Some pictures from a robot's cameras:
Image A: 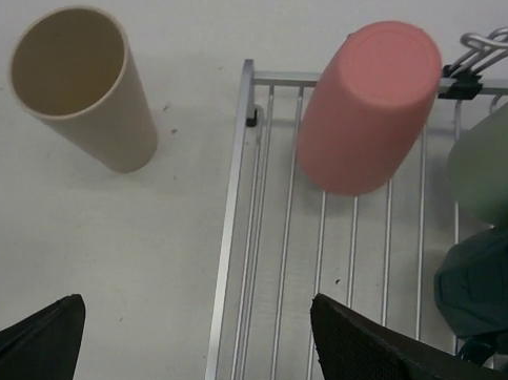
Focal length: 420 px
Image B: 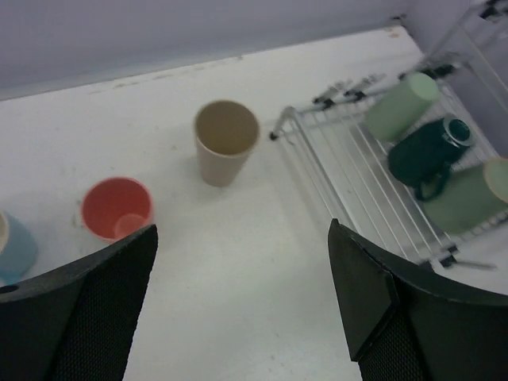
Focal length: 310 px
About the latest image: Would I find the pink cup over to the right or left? Left
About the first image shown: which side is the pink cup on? Right
